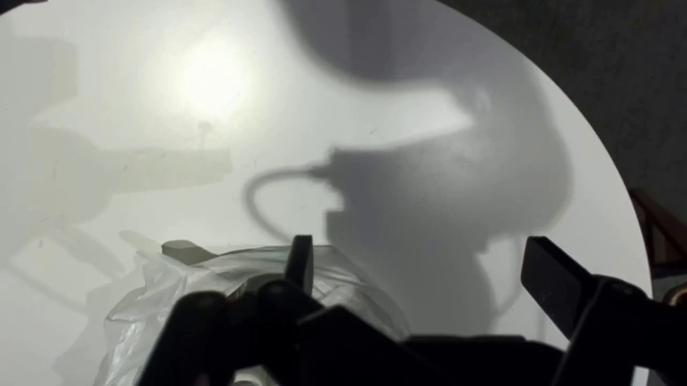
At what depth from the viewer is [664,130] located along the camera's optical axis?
1790 millimetres

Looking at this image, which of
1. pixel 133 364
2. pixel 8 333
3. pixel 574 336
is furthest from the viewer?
pixel 8 333

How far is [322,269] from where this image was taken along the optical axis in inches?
14.72

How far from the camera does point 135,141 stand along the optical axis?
0.39m

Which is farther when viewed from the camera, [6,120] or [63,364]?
[63,364]

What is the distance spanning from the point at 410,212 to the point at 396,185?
0.04 m

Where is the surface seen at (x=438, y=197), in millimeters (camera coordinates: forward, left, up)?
(448, -107, -2)

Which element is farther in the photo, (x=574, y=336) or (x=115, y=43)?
(x=115, y=43)

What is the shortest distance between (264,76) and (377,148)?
139 mm

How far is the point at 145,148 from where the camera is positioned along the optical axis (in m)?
0.40

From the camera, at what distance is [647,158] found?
1.81 meters

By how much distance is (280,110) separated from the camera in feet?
1.33

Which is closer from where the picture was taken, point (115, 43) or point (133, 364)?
point (133, 364)

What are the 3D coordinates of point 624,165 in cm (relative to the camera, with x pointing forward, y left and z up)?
(179.8, -127.7, 13.9)

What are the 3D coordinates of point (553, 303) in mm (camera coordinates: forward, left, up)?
(137, -72, -38)

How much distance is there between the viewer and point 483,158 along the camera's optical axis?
0.45 metres

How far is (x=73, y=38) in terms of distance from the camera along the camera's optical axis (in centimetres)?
36.8

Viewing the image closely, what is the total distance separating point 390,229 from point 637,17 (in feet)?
6.15

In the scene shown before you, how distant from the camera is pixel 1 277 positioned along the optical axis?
1.305 feet

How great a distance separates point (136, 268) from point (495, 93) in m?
0.43

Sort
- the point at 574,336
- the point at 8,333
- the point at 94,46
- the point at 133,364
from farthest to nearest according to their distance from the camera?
the point at 8,333
the point at 94,46
the point at 133,364
the point at 574,336

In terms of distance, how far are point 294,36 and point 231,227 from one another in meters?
0.21

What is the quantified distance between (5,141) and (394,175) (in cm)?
38.6
